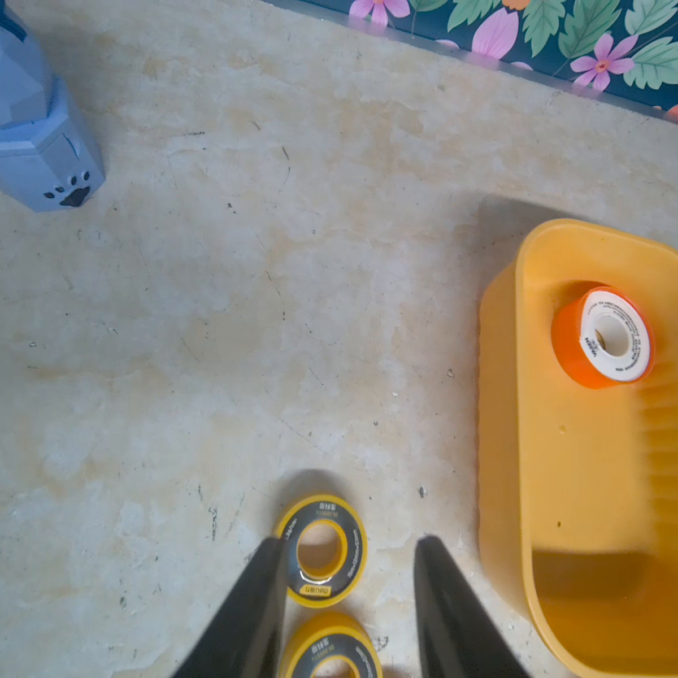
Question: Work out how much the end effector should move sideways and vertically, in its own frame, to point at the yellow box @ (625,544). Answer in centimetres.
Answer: right 18.9 cm and down 15.3 cm

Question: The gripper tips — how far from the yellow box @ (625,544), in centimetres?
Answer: 26.9 cm

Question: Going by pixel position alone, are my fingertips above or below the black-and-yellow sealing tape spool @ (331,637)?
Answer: above

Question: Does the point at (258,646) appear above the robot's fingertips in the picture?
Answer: no

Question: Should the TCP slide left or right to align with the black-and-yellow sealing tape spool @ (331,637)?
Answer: left

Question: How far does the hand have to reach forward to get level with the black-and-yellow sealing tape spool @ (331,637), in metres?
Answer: 0.052 m

